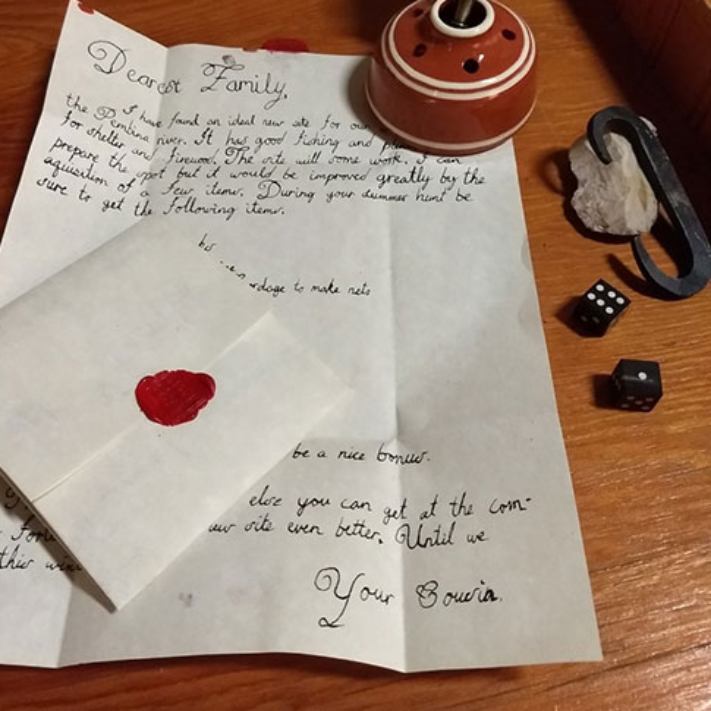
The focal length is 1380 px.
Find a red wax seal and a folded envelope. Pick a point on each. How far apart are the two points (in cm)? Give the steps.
Red wax seal: pixel (173, 396), depth ≈ 53.4 cm
Folded envelope: pixel (132, 399), depth ≈ 53.1 cm
Offset across the image ≈ 1.5 cm
Depth offset = 53.4 - 53.1 = 0.3 cm
Distance = sqrt(offset across the image^2 + depth offset^2) = sqrt(1.5^2 + 0.3^2) = 1.5 cm
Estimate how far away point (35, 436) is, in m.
0.517
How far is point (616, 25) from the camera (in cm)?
65.9
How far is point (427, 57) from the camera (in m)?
0.593
